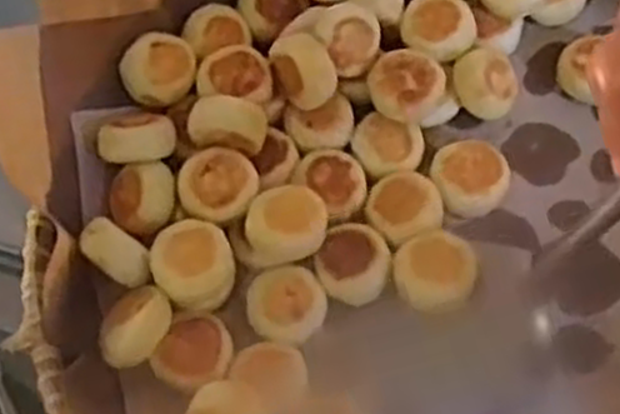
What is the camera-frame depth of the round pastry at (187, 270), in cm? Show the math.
Opposite edges: (192, 218), (192, 309)
Real span across the line of sight ≈ 4.6 cm
Span in pixels = 309 - 218 = 91 px
Focal length ≈ 970 px
Depth = focal length · real span / span in pixels = 970 · 4.6 / 91 = 49.0 cm
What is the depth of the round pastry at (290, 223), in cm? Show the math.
Opposite edges: (244, 223), (328, 223)
Real span across the line of sight ≈ 4.3 cm
Span in pixels = 328 - 244 = 84 px
Depth = focal length · real span / span in pixels = 970 · 4.3 / 84 = 49.7 cm
